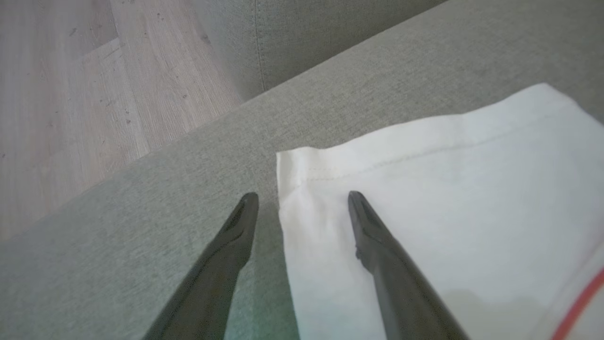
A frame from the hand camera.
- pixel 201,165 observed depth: 0.127 meters
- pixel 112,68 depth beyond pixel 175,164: 0.510 meters
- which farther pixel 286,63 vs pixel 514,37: pixel 286,63
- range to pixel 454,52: 0.129 meters
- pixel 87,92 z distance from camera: 0.623 meters
